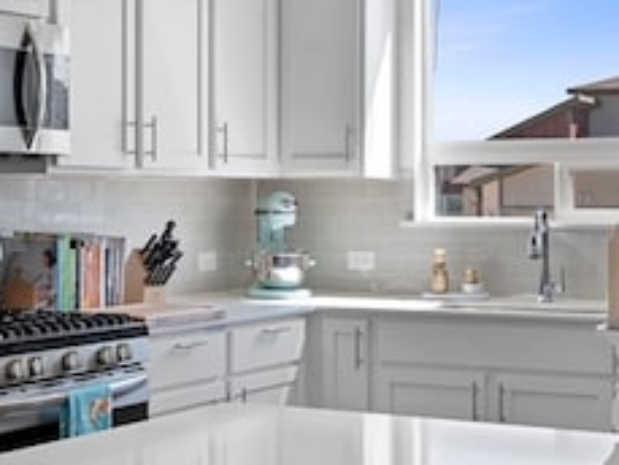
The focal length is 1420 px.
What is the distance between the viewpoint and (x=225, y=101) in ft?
17.4

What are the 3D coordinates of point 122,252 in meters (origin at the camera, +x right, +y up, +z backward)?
(-0.67, -0.07, -5.10)

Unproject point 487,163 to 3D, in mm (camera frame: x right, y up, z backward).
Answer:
(722, 279, -5704)

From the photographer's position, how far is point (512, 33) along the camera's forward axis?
5654mm

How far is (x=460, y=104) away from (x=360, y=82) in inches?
19.7

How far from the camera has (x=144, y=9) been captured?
4866 millimetres

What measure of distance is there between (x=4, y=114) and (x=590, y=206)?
7.83ft

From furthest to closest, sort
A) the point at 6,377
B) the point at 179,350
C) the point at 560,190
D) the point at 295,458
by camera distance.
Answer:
1. the point at 560,190
2. the point at 179,350
3. the point at 6,377
4. the point at 295,458

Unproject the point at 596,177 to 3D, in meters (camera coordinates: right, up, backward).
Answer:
(1.12, 0.22, -5.48)

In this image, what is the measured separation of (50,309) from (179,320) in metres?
0.45

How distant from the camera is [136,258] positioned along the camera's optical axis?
17.3ft

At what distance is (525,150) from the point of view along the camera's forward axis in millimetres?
5602

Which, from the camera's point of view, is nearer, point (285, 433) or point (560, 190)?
point (285, 433)

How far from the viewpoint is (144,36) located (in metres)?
4.88

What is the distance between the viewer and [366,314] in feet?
17.1

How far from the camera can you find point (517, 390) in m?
4.93

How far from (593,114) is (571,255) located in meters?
0.55

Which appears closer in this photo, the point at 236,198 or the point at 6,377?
the point at 6,377

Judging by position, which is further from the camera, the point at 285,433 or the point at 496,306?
the point at 496,306

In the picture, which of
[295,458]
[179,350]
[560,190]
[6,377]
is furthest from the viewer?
[560,190]

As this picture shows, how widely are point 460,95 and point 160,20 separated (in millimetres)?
1411

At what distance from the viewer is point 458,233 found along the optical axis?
18.7 feet

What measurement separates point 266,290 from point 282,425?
319 centimetres
